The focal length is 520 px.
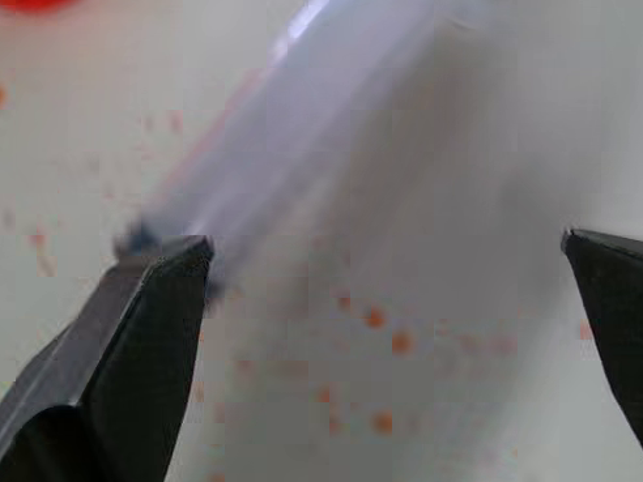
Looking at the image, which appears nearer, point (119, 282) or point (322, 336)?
point (119, 282)

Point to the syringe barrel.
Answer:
(310, 96)

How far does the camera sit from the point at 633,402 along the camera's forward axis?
3.11 inches

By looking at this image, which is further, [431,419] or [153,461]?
[431,419]

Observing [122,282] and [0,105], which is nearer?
[122,282]

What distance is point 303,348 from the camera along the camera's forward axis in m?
0.168

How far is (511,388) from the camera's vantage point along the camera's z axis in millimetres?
153

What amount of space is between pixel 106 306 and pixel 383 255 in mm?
107

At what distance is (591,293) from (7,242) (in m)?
0.196

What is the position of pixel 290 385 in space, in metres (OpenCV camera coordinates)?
(-0.010, 0.046, 0.167)

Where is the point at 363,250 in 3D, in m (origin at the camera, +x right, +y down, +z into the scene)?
(0.014, 0.003, 0.166)

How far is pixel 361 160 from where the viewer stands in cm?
16.5

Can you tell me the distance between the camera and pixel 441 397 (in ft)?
0.524

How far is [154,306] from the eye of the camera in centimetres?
7.4

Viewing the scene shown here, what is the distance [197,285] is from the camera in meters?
0.093

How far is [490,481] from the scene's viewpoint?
0.504 ft

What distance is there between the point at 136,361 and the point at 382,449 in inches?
4.50

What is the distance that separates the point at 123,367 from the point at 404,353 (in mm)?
112
